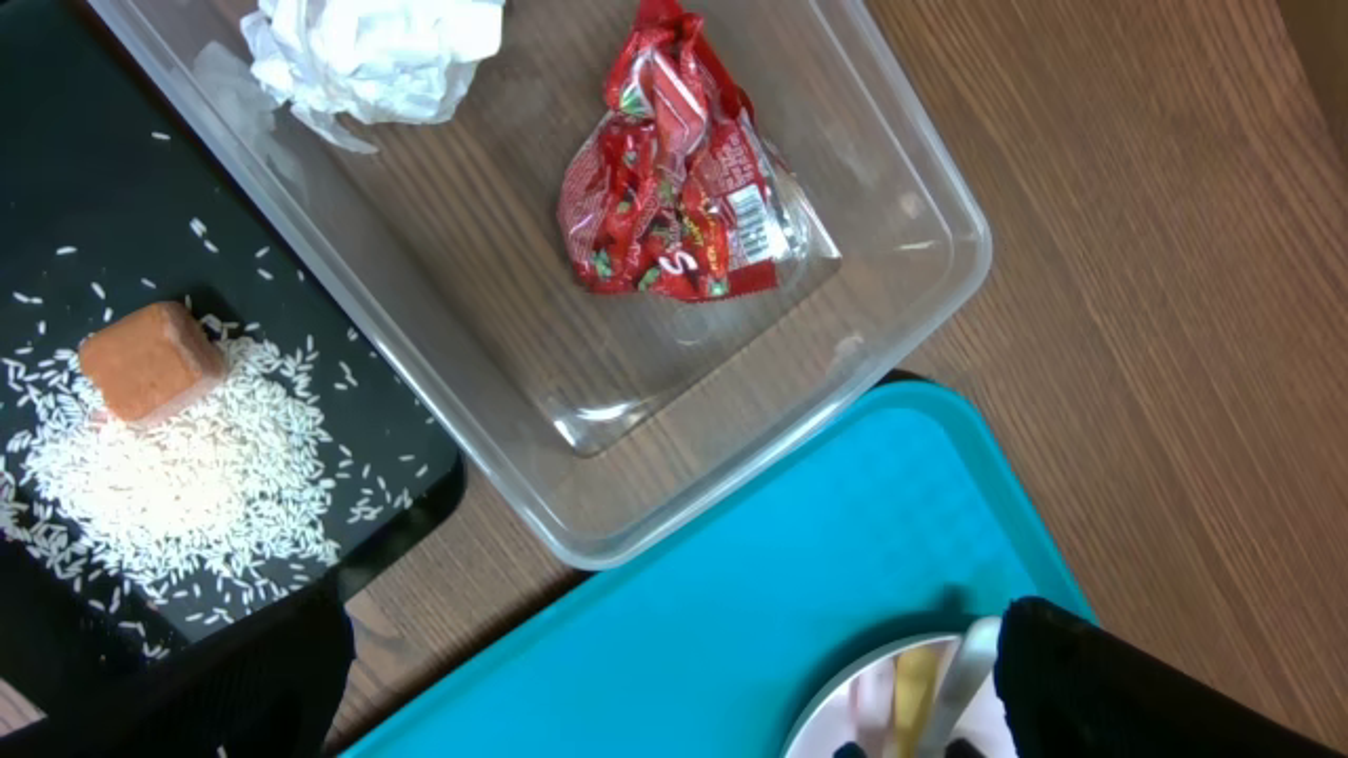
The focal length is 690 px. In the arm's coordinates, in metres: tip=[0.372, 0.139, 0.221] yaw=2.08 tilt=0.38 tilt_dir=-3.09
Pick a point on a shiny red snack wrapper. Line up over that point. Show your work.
Shiny red snack wrapper: at (670, 217)
Spot straight below the gripper: (587, 397)
Gap right in the picture ≈ 0.033 m
Gap up in the picture ≈ 0.080 m
Picture right, in the arm's axes = (cos(yaw), sin(yaw)) = (cos(2.08), sin(2.08)) = (-0.487, 0.873)
Picture up, in the arm's axes = (-sin(yaw), cos(yaw)) = (-0.873, -0.487)
Move = gap right × picture right + gap up × picture up = 0.033 × (-0.487, 0.873) + 0.080 × (-0.873, -0.487) = (-0.086, -0.010) m
New position = tip + move = (0.372, 0.139) + (-0.086, -0.010) = (0.286, 0.129) m
Length of the move = √((-0.086)² + (-0.010)²) = 0.087 m
Lined up before the move (within 0.02 m)? 0.087 ≥ 0.02, so no
